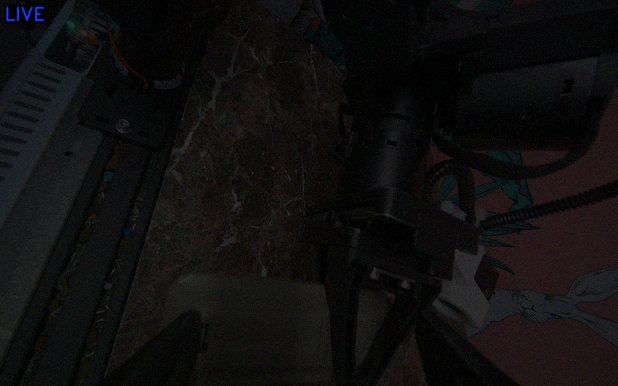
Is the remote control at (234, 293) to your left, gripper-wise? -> yes
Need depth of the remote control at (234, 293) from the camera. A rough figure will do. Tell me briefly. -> Approximately 104 millimetres.
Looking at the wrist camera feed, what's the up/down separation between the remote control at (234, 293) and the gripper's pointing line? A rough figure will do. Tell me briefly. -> Around 3 millimetres up, I think.
